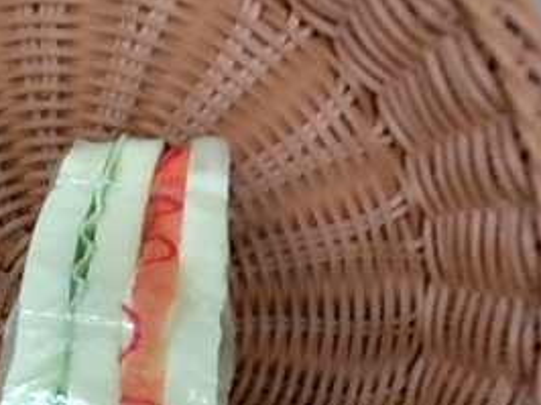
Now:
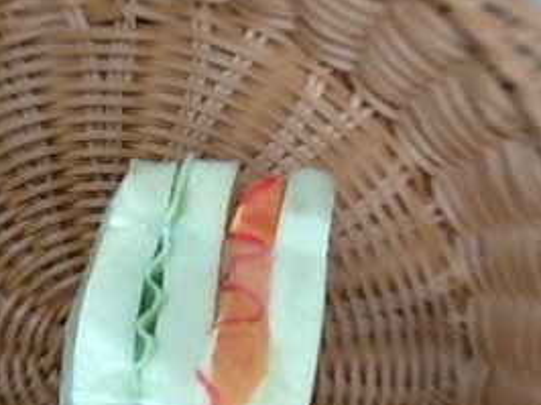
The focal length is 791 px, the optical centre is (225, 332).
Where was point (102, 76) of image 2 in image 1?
[35, 9]
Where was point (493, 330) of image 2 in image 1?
[449, 250]
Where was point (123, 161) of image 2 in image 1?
[60, 98]
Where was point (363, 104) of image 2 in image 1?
[301, 23]
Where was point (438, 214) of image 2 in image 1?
[386, 135]
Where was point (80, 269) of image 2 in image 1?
[24, 212]
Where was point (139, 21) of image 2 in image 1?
out of view
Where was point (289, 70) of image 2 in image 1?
out of view
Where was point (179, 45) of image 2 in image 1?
out of view
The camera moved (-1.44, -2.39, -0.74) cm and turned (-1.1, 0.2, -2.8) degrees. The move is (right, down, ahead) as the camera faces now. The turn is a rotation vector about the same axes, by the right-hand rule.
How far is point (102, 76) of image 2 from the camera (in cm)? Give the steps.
Same point in image 1: (35, 9)
Lens distortion: small
Without the rotation = (35, 9) rotated by (1.1, -0.2, 2.8) degrees = (47, -18)
Shift in y = -18 - 76 = -94 px
Pixels from centre = -18 - 332 = -350 px
Depth = (focal length * move down - pixels from centre * move ahead) / shift = (791 * (-2.39) - (-350) * (-0.74)) / (-94) = (-1890.49 - 259) / (-94) = -2149.49 / (-94) = 22.9 cm
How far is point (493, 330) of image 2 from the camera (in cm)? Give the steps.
Same point in image 1: (449, 250)
Lens distortion: small
Without the rotation = (449, 250) rotated by (1.1, -0.2, 2.8) degrees = (451, 246)
Shift in y = 246 - 330 = -84 px
Pixels from centre = 246 - 332 = -86 px
Depth = (focal length * move down - pixels from centre * move ahead) / shift = (791 * (-2.39) - (-86) * (-0.74)) / (-84) = (-1890.49 - 63.64) / (-84) = -1954.13 / (-84) = 23.3 cm
